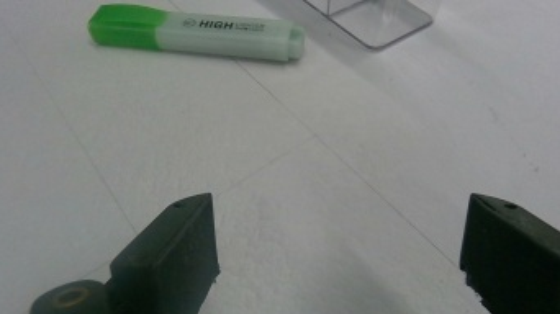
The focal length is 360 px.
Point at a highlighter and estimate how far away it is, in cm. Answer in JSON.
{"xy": [198, 33], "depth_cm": 19.8}
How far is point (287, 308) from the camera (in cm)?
13.4
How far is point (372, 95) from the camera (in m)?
0.196
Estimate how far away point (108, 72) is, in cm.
19.5
